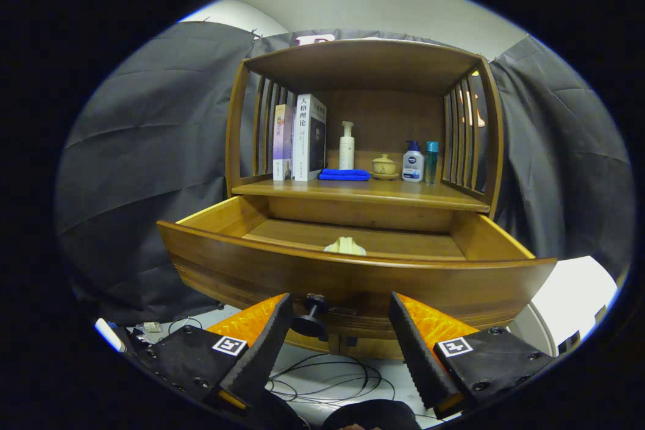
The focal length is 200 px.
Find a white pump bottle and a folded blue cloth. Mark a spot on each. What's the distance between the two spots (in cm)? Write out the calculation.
White pump bottle: pixel (347, 146), depth ~ 54.1 cm
Folded blue cloth: pixel (343, 174), depth ~ 51.1 cm
Difference in the image plane ~ 10.4 cm
Depth difference = 54.1 - 51.1 = 3.0 cm
Distance = sqrt(difference in the image plane**2 + depth difference**2) = sqrt(10.4**2 + 3.0**2) = 10.8 cm
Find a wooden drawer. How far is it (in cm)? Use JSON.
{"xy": [354, 277], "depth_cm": 14.5}
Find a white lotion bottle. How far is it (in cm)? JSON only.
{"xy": [413, 164], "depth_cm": 52.9}
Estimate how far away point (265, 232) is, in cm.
43.6
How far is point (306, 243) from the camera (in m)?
0.390
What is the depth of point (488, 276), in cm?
12.7
